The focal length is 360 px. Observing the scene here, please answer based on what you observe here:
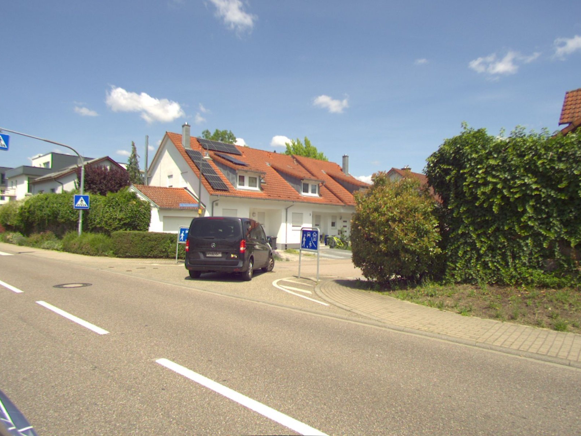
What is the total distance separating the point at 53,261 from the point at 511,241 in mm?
17127

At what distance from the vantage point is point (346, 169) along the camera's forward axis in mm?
36859

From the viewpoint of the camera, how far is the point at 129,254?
1705 centimetres

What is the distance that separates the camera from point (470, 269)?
7794mm

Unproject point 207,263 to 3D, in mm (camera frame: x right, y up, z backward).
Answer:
(-2264, -1214, -9884)

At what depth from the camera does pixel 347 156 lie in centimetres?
3678

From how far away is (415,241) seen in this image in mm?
8118

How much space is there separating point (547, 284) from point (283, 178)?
75.7 feet

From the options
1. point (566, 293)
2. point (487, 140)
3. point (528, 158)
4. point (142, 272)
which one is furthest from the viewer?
point (142, 272)

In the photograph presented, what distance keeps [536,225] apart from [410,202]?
7.77 ft

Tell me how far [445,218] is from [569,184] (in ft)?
8.64

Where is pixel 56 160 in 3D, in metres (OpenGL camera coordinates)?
(-42.78, 10.19, -65.27)

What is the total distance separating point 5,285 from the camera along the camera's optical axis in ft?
29.8

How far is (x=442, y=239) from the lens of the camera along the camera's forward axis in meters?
8.44

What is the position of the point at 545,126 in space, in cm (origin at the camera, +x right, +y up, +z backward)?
(472, 164, -680)

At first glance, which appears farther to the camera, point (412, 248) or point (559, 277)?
point (412, 248)

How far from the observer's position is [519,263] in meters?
7.15

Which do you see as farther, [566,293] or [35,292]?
[35,292]

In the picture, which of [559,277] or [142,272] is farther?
[142,272]

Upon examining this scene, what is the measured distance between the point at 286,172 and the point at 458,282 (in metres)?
21.7

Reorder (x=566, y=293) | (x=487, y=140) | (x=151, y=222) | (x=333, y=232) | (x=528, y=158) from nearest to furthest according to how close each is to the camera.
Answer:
(x=566, y=293)
(x=528, y=158)
(x=487, y=140)
(x=151, y=222)
(x=333, y=232)

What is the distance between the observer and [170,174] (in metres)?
26.8

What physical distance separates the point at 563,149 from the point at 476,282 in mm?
2880
